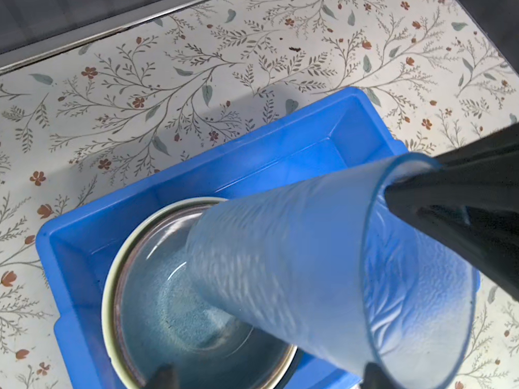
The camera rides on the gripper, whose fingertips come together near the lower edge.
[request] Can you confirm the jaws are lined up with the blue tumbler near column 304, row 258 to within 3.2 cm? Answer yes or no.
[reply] yes
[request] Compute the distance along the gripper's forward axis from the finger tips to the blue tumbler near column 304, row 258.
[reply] about 42 mm
